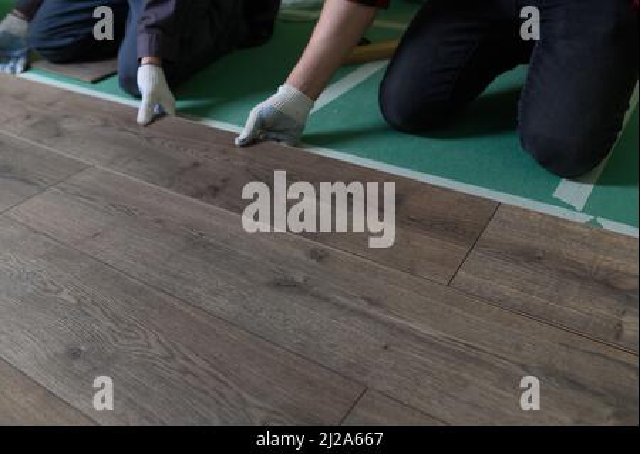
Q1. How broad is the white knitted glove at (278, 118), in feet?
A1. 0.3

Q2. Give me the depth of the white knitted glove at (278, 118). Measure in feet.
A2. 4.9

